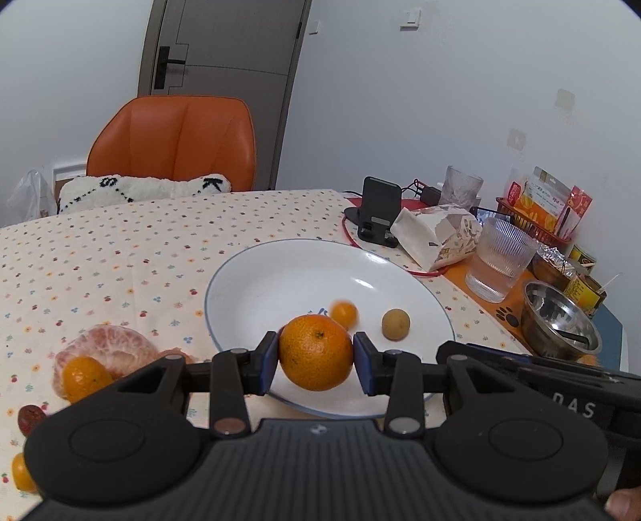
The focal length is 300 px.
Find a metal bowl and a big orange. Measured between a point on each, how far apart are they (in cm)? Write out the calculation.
Metal bowl: pixel (548, 314), depth: about 32.1 cm
Big orange: pixel (315, 348), depth: about 13.0 cm
Gap across the image: about 32.3 cm
Depth gap = 32.1 - 13.0 = 19.1 cm
Distance = sqrt(gap across the image^2 + depth gap^2) = sqrt(32.3^2 + 19.1^2) = 37.5 cm
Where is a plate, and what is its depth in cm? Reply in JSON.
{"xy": [272, 283], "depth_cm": 27.8}
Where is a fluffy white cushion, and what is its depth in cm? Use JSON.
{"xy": [87, 192], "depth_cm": 53.2}
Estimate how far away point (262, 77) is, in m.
1.410
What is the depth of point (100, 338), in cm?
17.1
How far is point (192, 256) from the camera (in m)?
0.313
